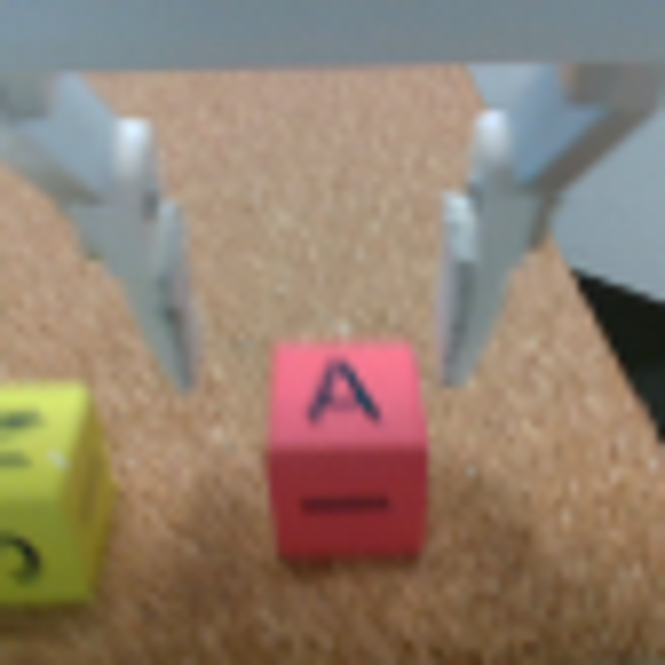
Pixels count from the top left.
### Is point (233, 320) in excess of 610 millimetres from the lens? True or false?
False

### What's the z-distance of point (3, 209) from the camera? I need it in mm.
307 millimetres

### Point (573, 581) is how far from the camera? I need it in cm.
18.0 centimetres

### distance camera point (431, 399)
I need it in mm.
225 millimetres

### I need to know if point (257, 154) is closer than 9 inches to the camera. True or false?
False

